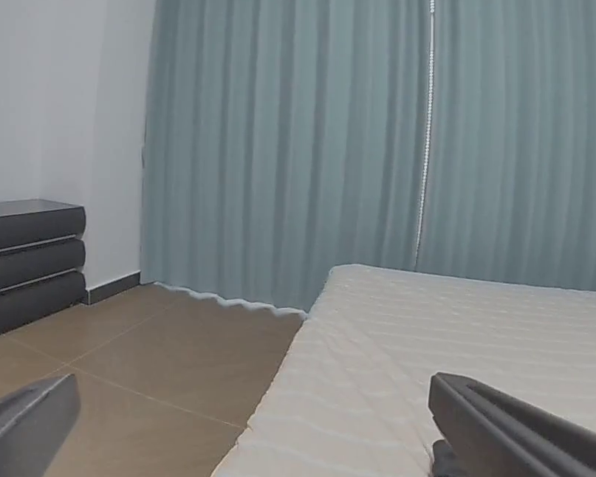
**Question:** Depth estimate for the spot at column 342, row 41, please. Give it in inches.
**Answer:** 74.6 inches

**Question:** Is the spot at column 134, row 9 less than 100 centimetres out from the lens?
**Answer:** no

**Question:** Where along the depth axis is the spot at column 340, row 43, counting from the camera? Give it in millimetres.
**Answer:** 1899 millimetres

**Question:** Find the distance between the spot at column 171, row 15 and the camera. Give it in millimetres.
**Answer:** 2065 millimetres

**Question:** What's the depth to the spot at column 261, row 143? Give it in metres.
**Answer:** 2.105 metres

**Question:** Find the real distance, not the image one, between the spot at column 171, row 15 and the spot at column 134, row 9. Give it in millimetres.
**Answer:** 261 millimetres

